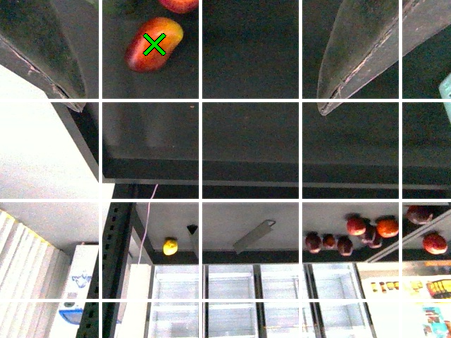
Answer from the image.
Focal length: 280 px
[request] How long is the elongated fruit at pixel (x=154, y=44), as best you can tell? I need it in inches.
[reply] 4.3 inches.
